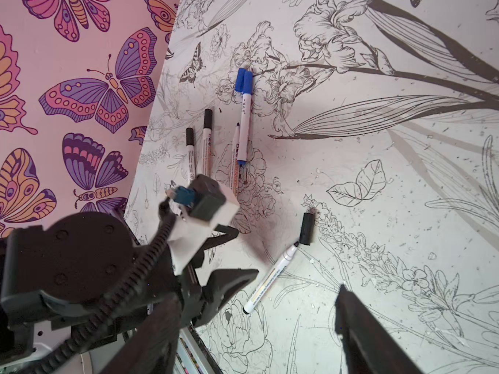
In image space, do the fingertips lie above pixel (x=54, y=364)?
Yes.

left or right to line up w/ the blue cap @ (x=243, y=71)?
The answer is left.

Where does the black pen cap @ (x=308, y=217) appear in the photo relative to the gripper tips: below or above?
The black pen cap @ (x=308, y=217) appears above the gripper tips in the photo.

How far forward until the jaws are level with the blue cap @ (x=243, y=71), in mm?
Around 356 mm to go.

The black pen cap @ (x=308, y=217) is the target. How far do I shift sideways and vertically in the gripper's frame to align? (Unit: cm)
Go 6.4 cm to the right and 9.5 cm down.

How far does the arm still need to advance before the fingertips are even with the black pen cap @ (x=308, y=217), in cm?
Around 17.4 cm to go.

